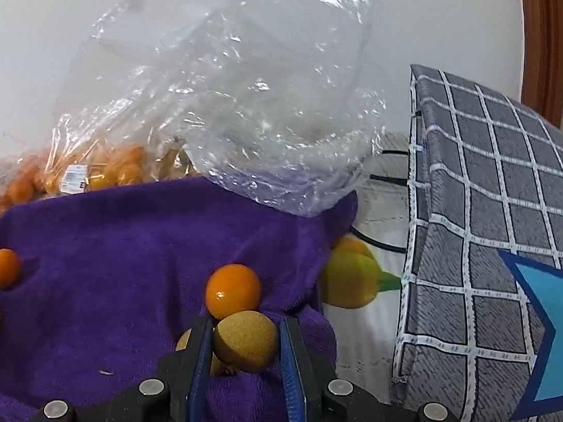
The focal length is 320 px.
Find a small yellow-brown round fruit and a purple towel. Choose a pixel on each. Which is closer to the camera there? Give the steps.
Small yellow-brown round fruit: at (246, 341), depth ≈ 11.0 cm
Purple towel: at (117, 266), depth ≈ 23.7 cm
Depths: 11.0 < 23.7
Closer: small yellow-brown round fruit
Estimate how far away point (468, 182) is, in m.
0.184
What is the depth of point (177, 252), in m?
0.237
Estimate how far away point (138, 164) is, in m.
0.334
